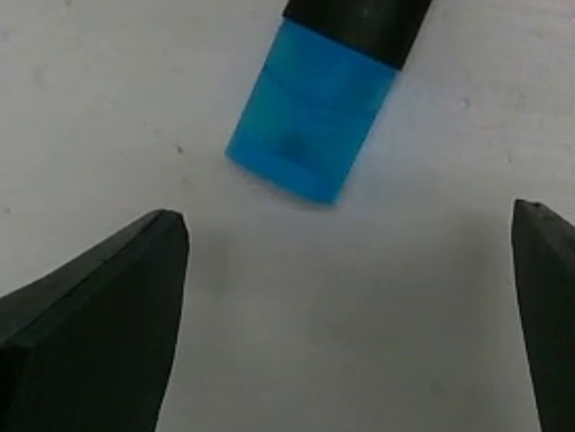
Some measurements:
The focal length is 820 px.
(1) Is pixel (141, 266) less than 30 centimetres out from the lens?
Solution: Yes.
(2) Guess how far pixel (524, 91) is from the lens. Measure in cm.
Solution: 16.4 centimetres.
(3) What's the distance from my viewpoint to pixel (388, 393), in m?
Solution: 0.183 metres.
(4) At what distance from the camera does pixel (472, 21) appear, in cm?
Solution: 16.5 centimetres.
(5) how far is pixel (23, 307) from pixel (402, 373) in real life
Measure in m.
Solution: 0.100 metres.
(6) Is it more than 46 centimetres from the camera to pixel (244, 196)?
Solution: No.
